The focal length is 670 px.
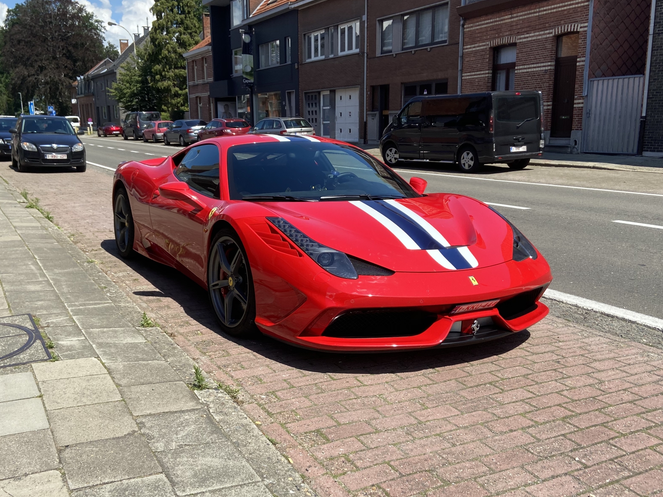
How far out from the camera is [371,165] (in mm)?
5586

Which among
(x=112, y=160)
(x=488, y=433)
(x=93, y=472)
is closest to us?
(x=93, y=472)

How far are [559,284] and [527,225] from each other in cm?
328

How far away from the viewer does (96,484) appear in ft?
8.21

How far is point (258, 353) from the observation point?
167 inches

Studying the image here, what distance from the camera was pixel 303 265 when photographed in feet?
12.7

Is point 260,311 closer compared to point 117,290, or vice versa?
point 260,311

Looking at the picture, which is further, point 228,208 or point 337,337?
point 228,208

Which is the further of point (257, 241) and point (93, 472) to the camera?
point (257, 241)

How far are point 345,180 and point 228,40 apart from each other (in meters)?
47.2

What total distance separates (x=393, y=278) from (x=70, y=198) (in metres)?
11.0

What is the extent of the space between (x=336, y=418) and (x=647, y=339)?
244 centimetres

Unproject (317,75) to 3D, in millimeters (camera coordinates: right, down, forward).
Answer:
(-754, -9314, 36543)

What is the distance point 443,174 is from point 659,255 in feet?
33.8

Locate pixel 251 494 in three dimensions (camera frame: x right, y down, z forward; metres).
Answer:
(-0.30, 0.92, 2.49)

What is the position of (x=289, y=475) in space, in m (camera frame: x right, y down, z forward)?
(-0.17, 0.91, 2.68)

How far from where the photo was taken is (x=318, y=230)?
13.4ft

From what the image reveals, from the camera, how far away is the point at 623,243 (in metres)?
7.90

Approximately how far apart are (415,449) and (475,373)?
1066 mm

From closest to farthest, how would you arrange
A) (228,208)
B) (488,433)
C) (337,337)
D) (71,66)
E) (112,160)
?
(488,433), (337,337), (228,208), (112,160), (71,66)

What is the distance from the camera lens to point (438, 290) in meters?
3.81

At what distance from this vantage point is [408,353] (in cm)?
424

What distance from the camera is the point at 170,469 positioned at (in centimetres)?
262
